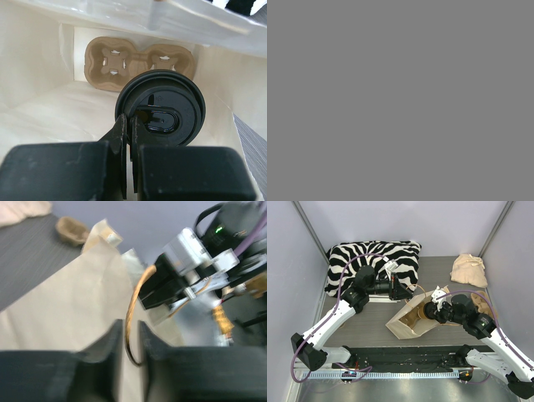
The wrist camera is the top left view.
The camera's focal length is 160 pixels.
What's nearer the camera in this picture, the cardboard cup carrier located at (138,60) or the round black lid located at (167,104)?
The round black lid
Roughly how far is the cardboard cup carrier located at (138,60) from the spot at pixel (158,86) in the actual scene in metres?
Approx. 0.186 m
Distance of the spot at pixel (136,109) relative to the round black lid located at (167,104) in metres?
Approx. 0.028 m
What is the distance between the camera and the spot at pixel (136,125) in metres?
Approx. 0.113 m
